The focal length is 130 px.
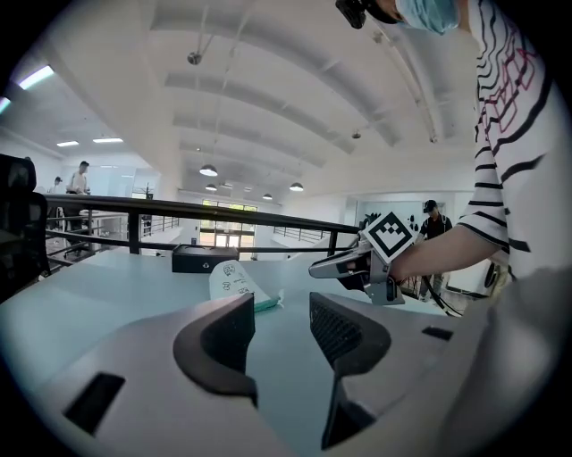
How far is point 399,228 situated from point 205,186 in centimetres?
734.6

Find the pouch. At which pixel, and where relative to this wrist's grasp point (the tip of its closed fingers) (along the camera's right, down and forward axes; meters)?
[235, 281], offset (-0.144, 0.089, 0.230)

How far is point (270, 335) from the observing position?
0.235 m

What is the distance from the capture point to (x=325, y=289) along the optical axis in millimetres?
475

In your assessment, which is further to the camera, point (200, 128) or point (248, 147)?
point (248, 147)

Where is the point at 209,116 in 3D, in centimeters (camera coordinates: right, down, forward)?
(-218.8, -325.2, 290.8)

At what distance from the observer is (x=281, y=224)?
2.967ft

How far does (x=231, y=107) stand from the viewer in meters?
2.739

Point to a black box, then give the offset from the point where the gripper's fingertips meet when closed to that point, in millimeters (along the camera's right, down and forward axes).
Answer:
[205,260], offset (-303, 61, 337)

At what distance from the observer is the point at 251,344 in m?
0.201

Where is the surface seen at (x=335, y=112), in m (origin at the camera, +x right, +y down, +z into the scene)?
(1.284, -3.000, 2.725)

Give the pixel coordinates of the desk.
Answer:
(107, 288)

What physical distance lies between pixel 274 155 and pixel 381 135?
12.132ft

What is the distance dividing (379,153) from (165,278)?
5521 millimetres

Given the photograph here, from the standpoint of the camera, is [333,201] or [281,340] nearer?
[281,340]

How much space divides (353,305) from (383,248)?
167mm

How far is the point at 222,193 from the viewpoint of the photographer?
20.875ft

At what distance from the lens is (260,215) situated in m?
0.806

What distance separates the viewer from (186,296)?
29.5 cm

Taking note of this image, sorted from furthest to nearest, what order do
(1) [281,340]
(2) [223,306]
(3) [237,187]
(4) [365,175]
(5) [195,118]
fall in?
(3) [237,187] → (4) [365,175] → (5) [195,118] → (1) [281,340] → (2) [223,306]
